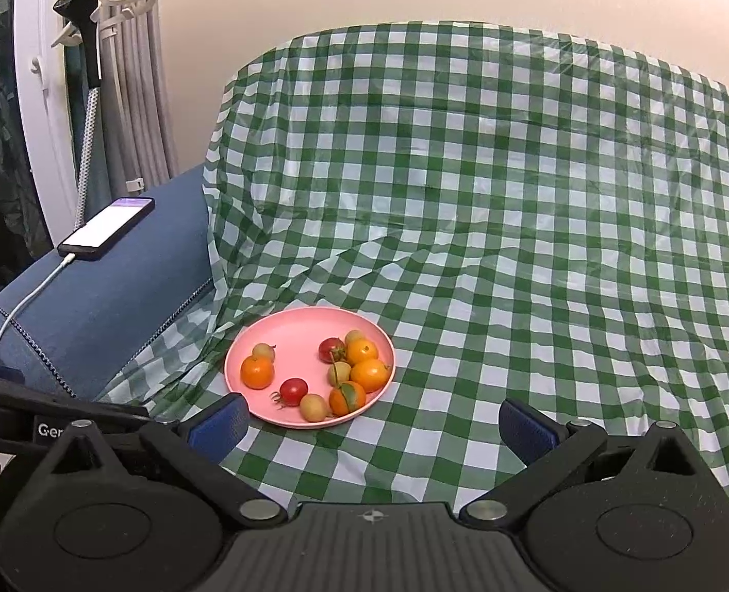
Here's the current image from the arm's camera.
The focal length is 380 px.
What depth does the camera see the spot at column 362, row 259 at? Use centimetres. Answer in JSON. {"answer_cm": 65.3}
Estimate depth: the spot at column 68, row 497. Use centimetres. Answer in JSON. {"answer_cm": 4.7}
I wonder if the spot at column 199, row 18 is further away from the camera than the spot at column 411, row 272. Answer in JSON. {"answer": true}
Estimate how far from the lens the spot at column 115, row 177 is. Use centimetres. Answer in JSON. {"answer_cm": 81.8}
